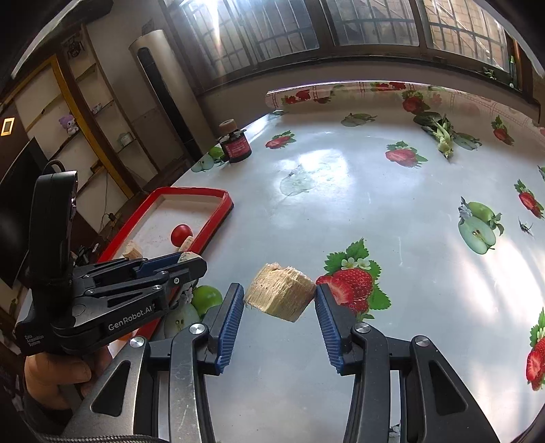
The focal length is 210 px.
the larger ridged beige block at (279,295) depth from viewpoint	10.8 centimeters
foreground pick, point (446,154) vs point (407,358)	Point (407,358)
farther one between point (169,281) and point (331,174)	Point (331,174)
distant one of point (323,169), point (217,311)	Point (323,169)
camera-to-point (235,87) distance	146.8 centimeters
true distance point (235,87) to the larger ridged beige block at (279,295)	192.6 centimeters
point (446,154) distance from point (323,169)	23.0 centimeters
